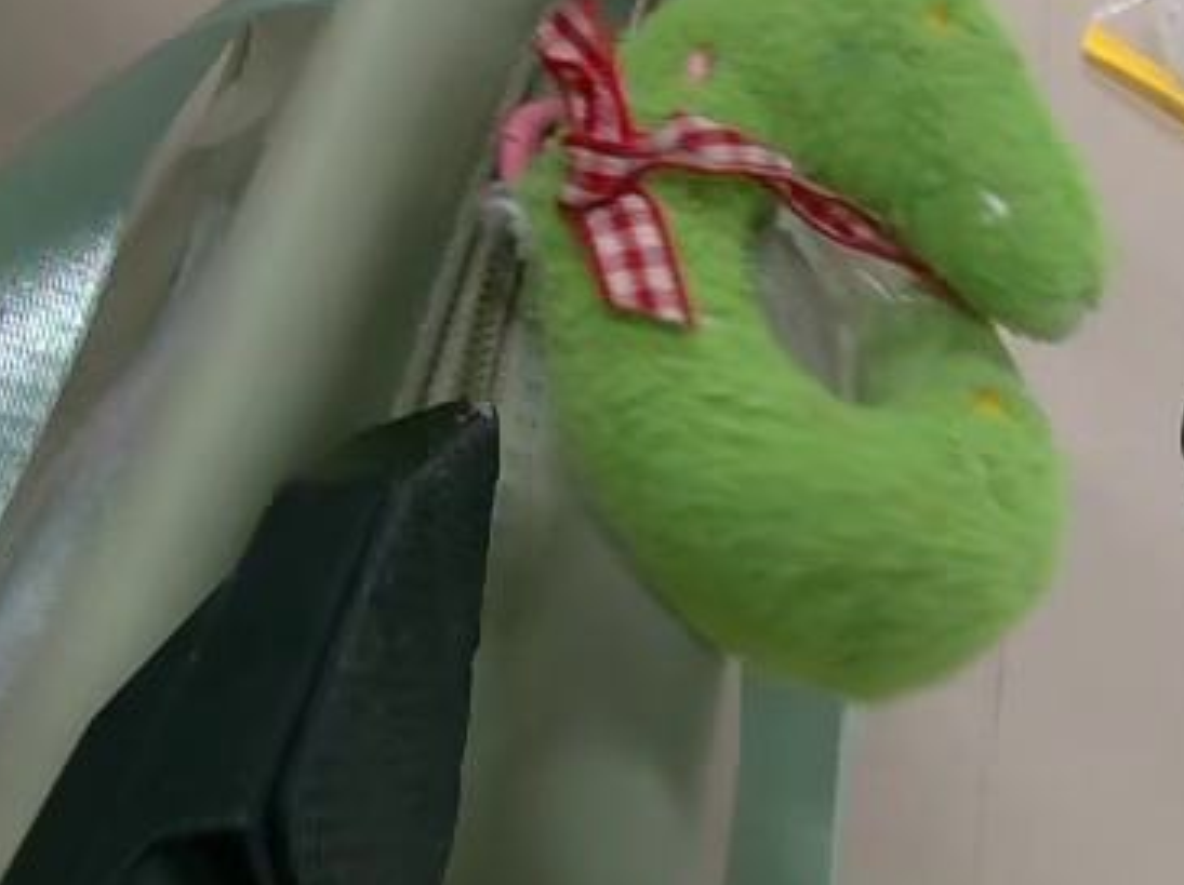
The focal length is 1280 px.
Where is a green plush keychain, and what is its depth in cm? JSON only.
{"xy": [857, 542], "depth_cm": 9.7}
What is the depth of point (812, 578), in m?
0.097
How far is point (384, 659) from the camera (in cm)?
7.3
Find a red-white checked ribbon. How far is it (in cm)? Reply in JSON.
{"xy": [621, 225], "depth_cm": 11.1}
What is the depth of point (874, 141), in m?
0.112
